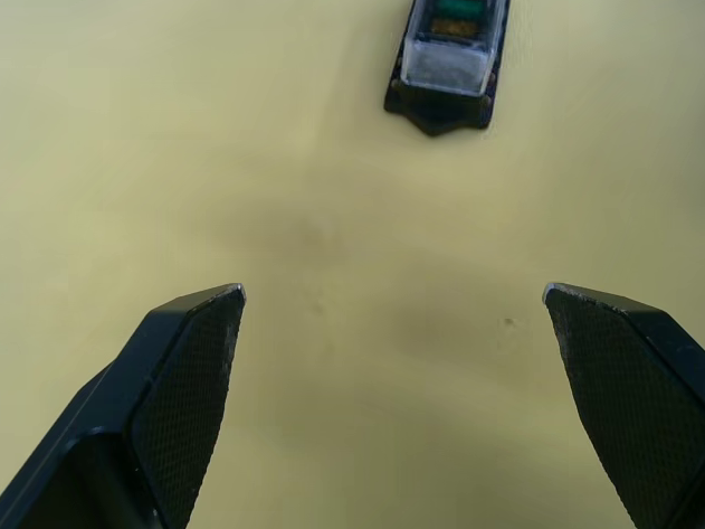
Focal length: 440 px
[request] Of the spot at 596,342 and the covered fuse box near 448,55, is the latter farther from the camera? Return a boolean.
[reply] True
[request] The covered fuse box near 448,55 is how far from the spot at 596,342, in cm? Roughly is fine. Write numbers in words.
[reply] Fifteen centimetres
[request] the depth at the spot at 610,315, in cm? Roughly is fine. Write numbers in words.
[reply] Eight centimetres
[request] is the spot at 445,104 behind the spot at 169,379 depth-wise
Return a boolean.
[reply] True
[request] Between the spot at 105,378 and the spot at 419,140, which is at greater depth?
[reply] The spot at 419,140
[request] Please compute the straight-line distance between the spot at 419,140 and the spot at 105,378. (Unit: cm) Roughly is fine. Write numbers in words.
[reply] Eighteen centimetres
